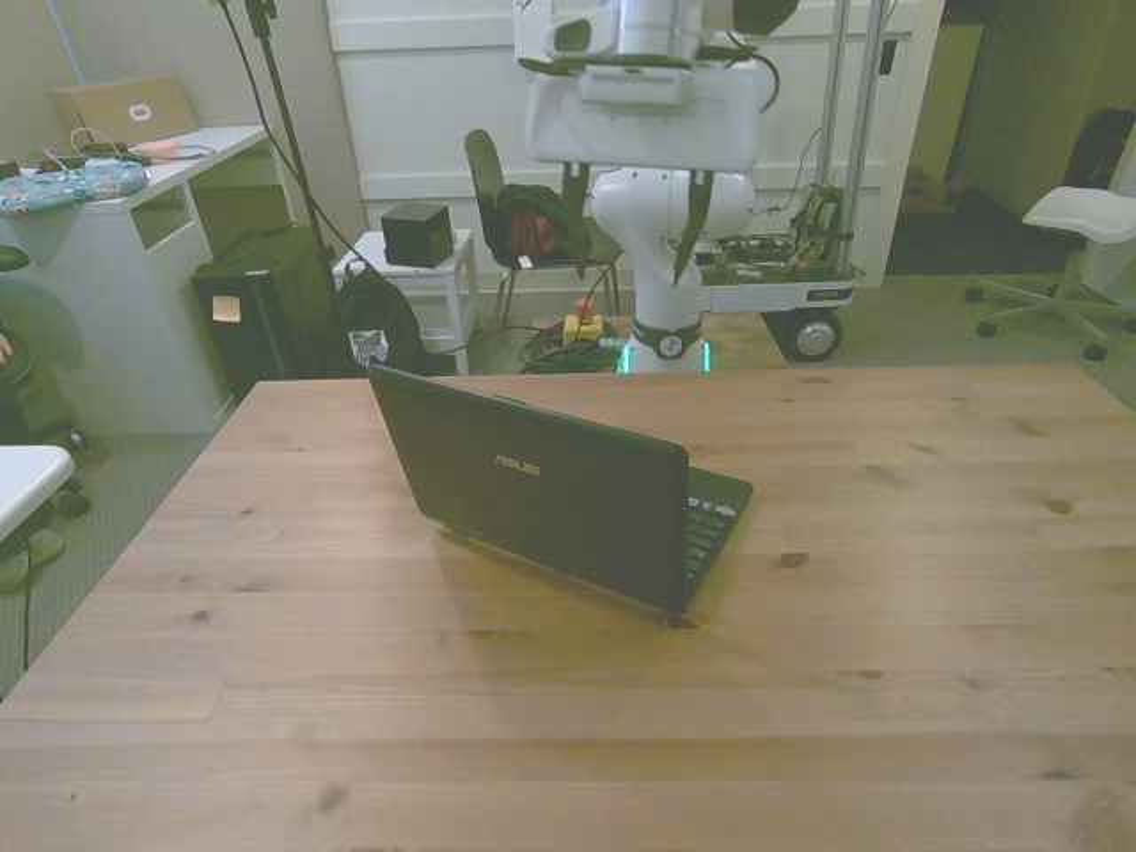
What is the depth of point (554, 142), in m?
0.586
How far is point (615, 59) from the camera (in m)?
0.553
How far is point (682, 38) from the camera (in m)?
0.527
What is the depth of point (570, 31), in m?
0.545
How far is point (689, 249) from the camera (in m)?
0.593
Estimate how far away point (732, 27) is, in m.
0.626
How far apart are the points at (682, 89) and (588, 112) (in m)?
0.078
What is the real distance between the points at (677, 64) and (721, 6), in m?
0.105
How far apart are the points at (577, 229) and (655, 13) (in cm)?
17.4
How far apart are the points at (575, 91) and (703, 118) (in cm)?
10.8
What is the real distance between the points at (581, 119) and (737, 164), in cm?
13.4
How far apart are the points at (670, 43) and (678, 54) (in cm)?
1.0
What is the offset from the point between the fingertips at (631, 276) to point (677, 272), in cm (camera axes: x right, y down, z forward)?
3.8, 0.1, -2.1
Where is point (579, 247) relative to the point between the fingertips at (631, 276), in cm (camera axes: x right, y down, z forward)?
-4.6, -2.4, -0.8
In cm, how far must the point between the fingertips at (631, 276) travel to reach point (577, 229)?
6.2
